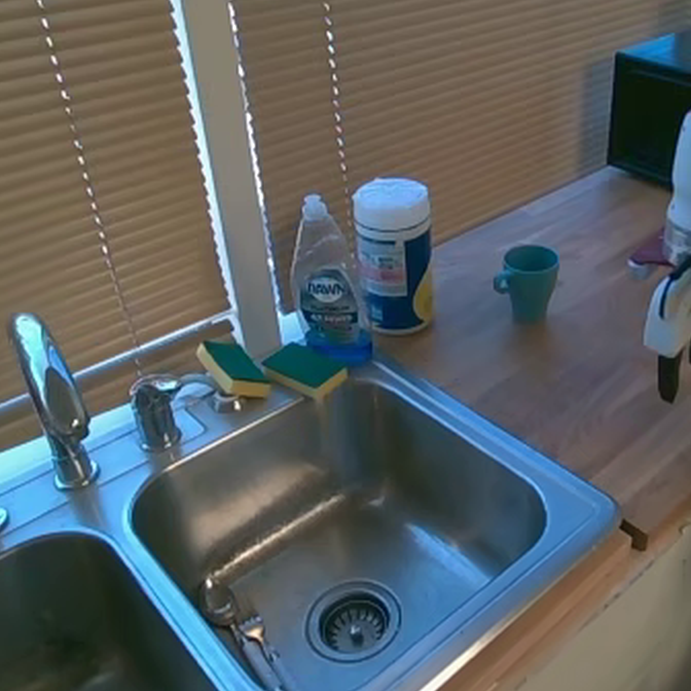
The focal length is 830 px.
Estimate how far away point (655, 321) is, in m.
0.87
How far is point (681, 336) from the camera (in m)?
0.88
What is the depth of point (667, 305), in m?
0.85
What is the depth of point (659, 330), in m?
0.87
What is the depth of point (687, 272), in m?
0.88
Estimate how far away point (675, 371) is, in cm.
93.0
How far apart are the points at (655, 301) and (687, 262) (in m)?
0.06
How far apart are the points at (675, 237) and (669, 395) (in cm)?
19.9
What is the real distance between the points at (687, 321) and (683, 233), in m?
0.10
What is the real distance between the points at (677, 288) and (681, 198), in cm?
9.4
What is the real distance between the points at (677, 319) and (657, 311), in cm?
2.2
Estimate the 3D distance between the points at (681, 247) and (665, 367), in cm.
14.7
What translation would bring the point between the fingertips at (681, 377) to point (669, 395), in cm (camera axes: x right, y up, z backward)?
-2.5, -1.7, 3.8
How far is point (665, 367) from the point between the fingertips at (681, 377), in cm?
7.5
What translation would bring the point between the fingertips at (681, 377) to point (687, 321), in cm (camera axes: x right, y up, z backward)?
-2.4, 7.3, 11.6
